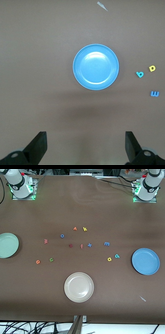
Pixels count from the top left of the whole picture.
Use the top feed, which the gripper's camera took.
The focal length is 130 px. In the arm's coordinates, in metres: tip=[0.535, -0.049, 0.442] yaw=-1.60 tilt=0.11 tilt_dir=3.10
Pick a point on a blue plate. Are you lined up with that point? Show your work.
Blue plate: at (95, 66)
Spot straight below the gripper: (92, 78)
Error right in the image ≈ 0.015 m
Error up in the image ≈ 0.050 m
Image right, in the arm's axes = (cos(yaw), sin(yaw)) = (cos(-1.60), sin(-1.60)) = (-0.029, -1.000)
Image up, in the arm's axes = (-sin(yaw), cos(yaw)) = (1.000, -0.029)
Move = error right × image right + error up × image up = 0.015 × (-0.029, -1.000) + 0.050 × (1.000, -0.029) = (0.050, -0.016) m
Goal = tip + move = (0.535, -0.049) + (0.050, -0.016) = (0.585, -0.065) m
Distance to move = √(0.050² + (-0.016)²) = 0.052 m
Lined up (within 0.02 m)? 0.052 ≥ 0.02, so no
